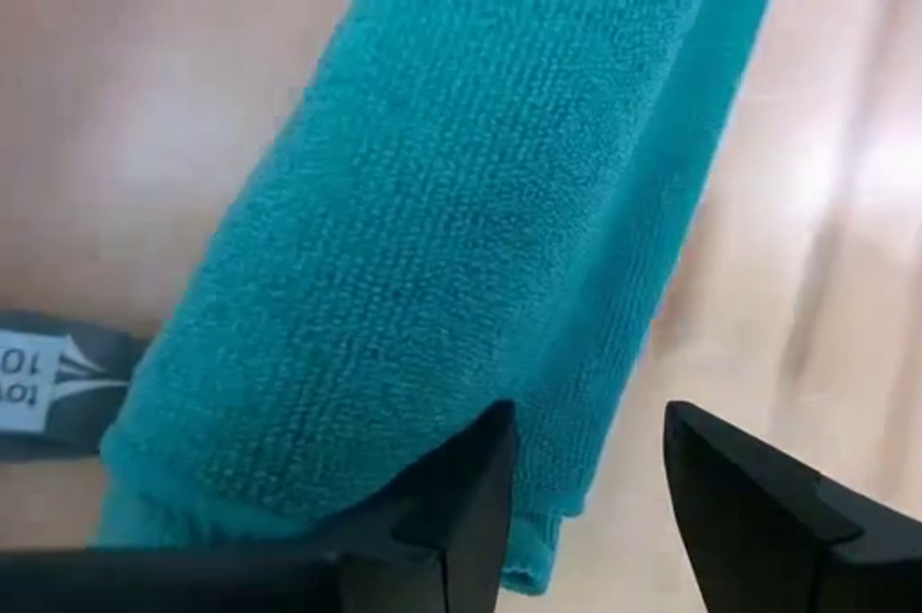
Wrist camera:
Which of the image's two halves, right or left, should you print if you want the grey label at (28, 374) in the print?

left

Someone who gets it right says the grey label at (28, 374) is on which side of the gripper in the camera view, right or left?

left

